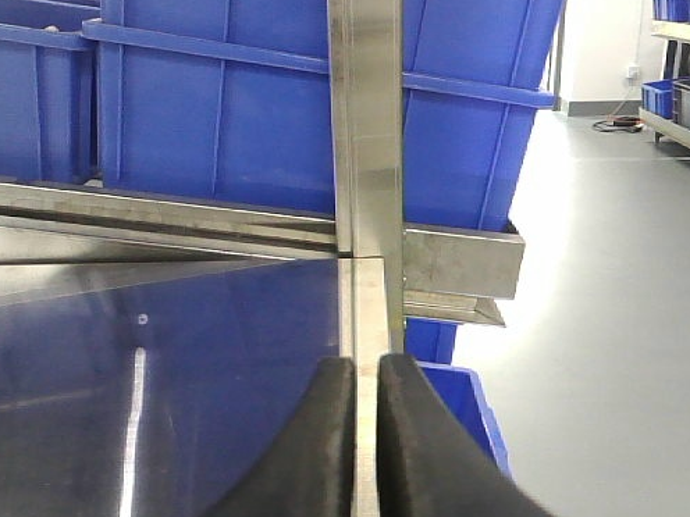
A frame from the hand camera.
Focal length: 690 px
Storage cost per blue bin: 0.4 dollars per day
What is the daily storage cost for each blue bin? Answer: 0.4 dollars
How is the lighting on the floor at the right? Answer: Bright, with a shiny glare
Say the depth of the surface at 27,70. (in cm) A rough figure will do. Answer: 70 cm
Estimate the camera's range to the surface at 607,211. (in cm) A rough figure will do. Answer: 317 cm
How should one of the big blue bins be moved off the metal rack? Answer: Hold it firmly by the rim
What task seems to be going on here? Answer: The gripper seems to be working near a metal rack of blue bins, but the exact task isn't clear.
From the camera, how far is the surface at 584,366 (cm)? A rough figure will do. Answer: 192 cm
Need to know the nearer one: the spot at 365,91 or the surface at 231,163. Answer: the spot at 365,91
